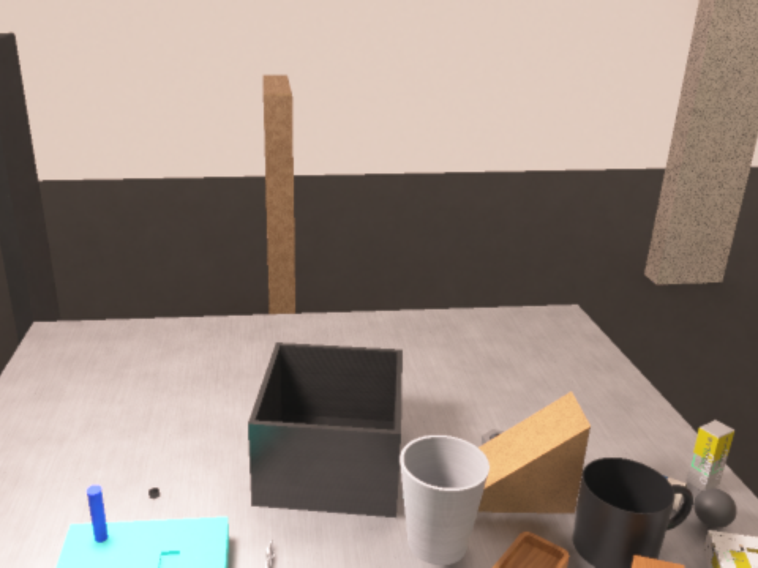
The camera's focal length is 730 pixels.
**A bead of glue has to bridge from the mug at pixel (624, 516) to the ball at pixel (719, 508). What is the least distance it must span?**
0.031 m

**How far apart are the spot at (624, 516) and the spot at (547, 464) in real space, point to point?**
0.106 m

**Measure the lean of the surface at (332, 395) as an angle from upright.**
0 degrees

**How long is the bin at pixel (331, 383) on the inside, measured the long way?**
0.176 m

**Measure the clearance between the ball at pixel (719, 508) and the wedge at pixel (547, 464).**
0.130 m

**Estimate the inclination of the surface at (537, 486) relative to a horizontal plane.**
90 degrees

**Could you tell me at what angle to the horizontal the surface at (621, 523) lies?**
90 degrees

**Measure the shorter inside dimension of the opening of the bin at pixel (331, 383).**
0.156 m

